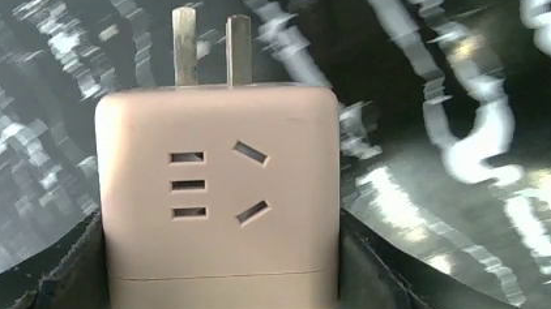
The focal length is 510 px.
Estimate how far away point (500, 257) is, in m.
0.158
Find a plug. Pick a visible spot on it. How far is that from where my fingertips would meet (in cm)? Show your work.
Where the fingertips would meet: at (224, 221), depth ≈ 14.9 cm
Plug: at (218, 175), depth ≈ 11.9 cm
Ahead = object depth − fingertip depth = 11.9 − 14.9 = -3.0 cm
Right of the fingertips ≈ -0.1 cm
Down from the fingertips ≈ -1.4 cm
Total distance = √(ahead² + right² + down²) = √((-3.0)² + (-0.1)² + (-1.4)²) = 3.3 cm
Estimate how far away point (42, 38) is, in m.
0.247
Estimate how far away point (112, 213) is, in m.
0.122
